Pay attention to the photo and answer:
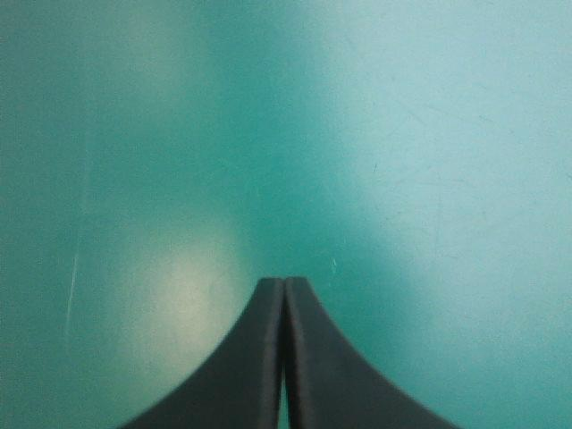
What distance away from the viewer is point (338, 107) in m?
0.299

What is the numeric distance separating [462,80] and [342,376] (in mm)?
258

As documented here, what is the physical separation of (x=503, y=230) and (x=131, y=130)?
0.259 meters

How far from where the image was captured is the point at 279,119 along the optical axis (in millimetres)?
306

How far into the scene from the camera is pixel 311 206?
0.292m

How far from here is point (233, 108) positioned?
31.4 cm

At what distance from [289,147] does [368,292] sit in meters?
0.108

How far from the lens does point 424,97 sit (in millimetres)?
288

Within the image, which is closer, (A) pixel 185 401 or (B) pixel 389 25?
(A) pixel 185 401

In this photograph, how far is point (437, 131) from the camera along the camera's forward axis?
0.928ft

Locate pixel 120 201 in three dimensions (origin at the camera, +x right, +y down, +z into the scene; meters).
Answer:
(-0.117, 0.006, 0.319)

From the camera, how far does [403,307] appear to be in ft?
0.894

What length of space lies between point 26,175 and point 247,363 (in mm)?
324

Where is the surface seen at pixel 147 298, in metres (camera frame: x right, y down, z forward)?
(-0.093, 0.073, 0.304)

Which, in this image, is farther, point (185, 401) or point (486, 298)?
point (486, 298)

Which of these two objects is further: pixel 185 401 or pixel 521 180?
pixel 521 180

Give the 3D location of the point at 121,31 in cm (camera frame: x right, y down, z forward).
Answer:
(-12.3, -12.3, 34.0)

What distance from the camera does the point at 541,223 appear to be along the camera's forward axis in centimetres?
26.4

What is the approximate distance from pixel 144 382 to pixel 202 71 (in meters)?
0.218

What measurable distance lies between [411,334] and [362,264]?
5.0cm

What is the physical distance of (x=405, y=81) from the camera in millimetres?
292
